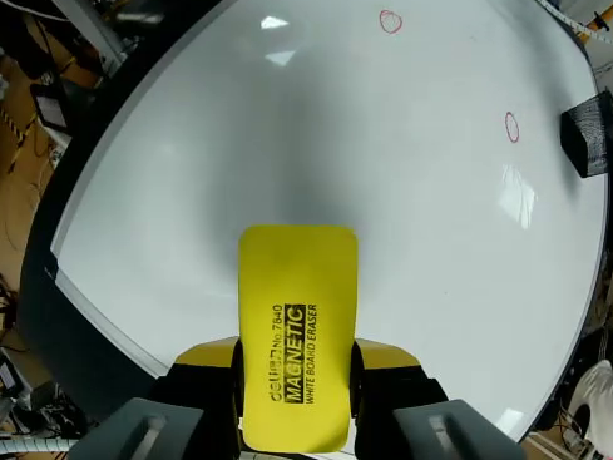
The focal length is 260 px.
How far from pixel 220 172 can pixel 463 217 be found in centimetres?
18.7

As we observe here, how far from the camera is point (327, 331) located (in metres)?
0.092

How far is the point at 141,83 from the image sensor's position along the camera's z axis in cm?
17.4

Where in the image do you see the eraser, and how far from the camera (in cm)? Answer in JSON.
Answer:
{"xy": [298, 330], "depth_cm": 9.1}

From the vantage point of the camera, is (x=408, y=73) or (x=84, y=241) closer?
(x=84, y=241)

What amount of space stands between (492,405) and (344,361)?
0.239 m

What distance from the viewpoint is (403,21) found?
0.634ft

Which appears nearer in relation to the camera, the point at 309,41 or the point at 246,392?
the point at 246,392

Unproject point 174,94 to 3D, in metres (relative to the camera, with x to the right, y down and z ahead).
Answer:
(-0.106, -0.110, 0.175)

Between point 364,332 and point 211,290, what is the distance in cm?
11.0

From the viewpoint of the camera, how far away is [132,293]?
6.48 inches

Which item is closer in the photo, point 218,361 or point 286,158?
point 218,361

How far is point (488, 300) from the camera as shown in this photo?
0.596ft

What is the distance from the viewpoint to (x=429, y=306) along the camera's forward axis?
17.8 centimetres

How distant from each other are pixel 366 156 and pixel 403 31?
0.150 meters

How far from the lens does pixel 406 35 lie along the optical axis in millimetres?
192

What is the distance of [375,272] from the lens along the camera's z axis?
0.177 metres

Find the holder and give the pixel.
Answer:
[591,133]

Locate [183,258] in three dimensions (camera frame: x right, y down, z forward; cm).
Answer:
(-8.5, 2.0, 16.9)
